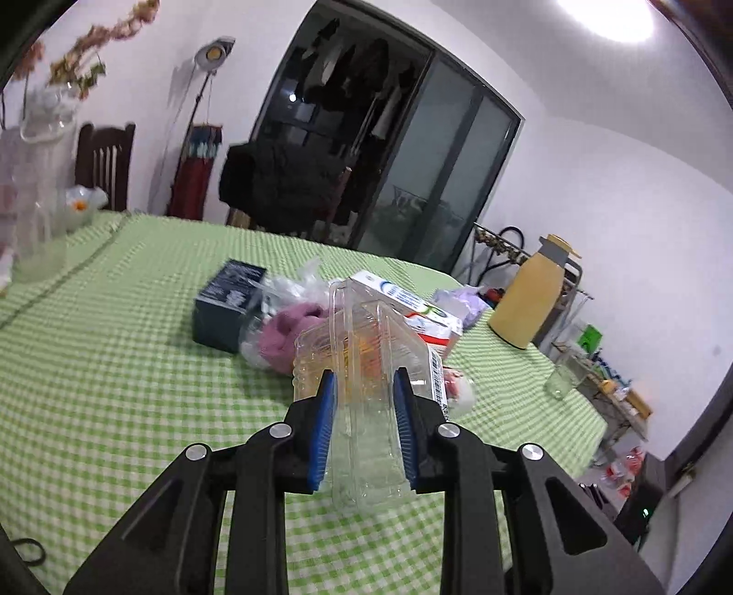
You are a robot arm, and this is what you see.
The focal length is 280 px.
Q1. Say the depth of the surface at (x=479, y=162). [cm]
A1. The surface at (x=479, y=162) sits about 239.9 cm away.

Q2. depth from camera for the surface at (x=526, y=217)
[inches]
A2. It's 103.1 in away.

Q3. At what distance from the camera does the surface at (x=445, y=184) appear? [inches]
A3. Maybe 95.3 in.

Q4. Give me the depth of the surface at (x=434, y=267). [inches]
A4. Close to 117.9 in.

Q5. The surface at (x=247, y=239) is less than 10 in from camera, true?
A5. No.

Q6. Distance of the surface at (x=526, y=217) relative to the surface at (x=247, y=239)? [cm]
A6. Around 299.1 cm.

